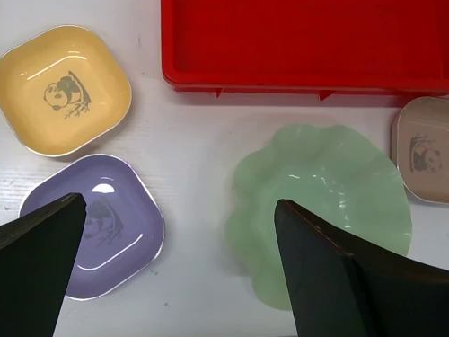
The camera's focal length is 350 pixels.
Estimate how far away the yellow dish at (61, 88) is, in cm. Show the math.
Physical span ≈ 14.3 cm
Edges: (8, 121), (114, 58)
Span in the image = √((114 − 8)² + (121 − 58)²) = 123 px
Distance = focal length × physical span ÷ span in the image = 350 × 14.3 ÷ 123 = 40.7 cm
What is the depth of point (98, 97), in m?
0.445
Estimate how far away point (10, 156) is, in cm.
42.3
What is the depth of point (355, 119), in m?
0.492
